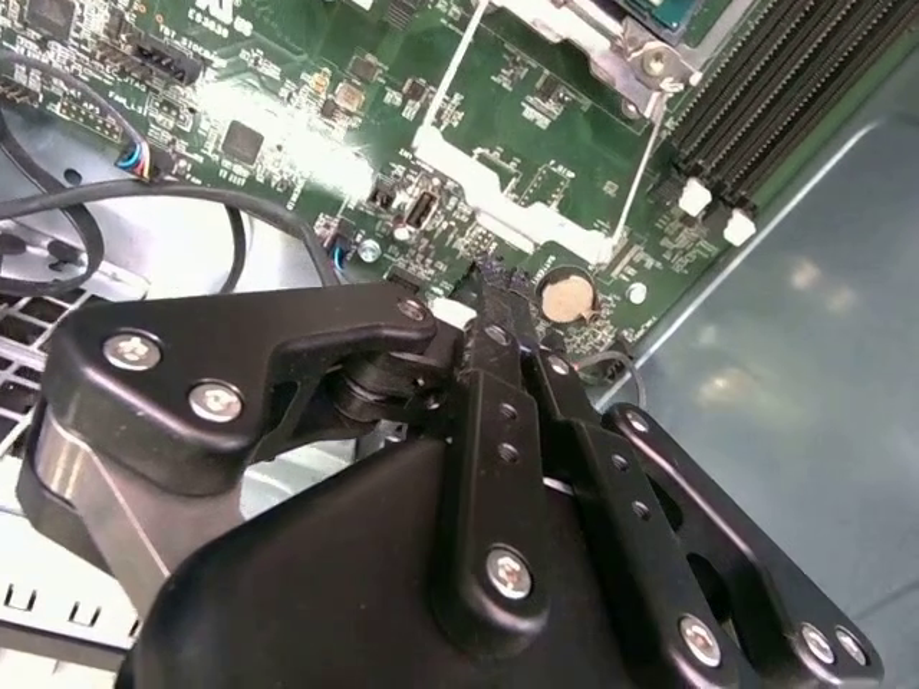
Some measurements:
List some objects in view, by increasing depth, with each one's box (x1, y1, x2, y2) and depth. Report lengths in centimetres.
- black memory slot: [738, 0, 919, 198], 16.5 cm
- black cable: [0, 50, 145, 146], 16.6 cm
- black memory slot: [694, 0, 870, 171], 16.7 cm
- black memory slot: [672, 0, 813, 152], 17.2 cm
- black memory slot: [718, 0, 896, 187], 17.2 cm
- green circuit board: [0, 0, 728, 355], 17.4 cm
- black cable: [0, 112, 105, 297], 17.8 cm
- black cable: [0, 181, 340, 286], 18.2 cm
- black cable: [218, 207, 248, 294], 20.3 cm

